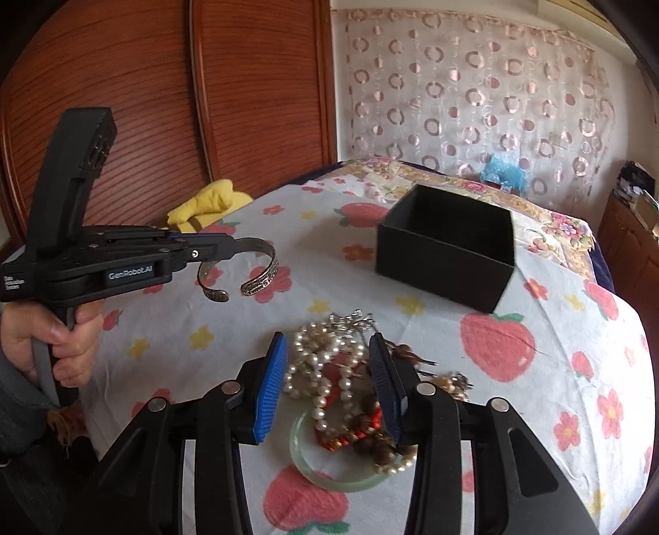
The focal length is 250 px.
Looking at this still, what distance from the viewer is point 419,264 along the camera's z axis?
215 mm

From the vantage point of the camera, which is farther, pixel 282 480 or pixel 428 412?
pixel 282 480

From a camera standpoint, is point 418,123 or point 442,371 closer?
point 442,371

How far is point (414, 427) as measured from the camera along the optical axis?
0.207 feet

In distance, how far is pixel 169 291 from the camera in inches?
9.83

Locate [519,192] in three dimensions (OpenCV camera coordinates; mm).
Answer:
(1349, -602, 1340)

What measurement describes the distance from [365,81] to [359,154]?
2.326 ft

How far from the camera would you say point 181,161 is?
2.283 ft

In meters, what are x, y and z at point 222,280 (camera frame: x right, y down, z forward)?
(-0.115, 0.003, 0.259)

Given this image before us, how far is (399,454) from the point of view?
0.11 meters

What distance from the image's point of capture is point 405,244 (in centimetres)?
21.1

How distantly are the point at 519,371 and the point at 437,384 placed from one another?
83 millimetres

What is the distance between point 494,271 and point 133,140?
2.980 feet

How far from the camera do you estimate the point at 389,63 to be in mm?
1443

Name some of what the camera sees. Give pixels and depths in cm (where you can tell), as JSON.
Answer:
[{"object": "wooden wardrobe", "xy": [165, 103], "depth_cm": 54.4}, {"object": "green jade bangle", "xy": [330, 473]}]

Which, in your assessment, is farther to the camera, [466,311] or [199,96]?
[199,96]

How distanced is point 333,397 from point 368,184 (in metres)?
1.07

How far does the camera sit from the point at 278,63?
77.9cm
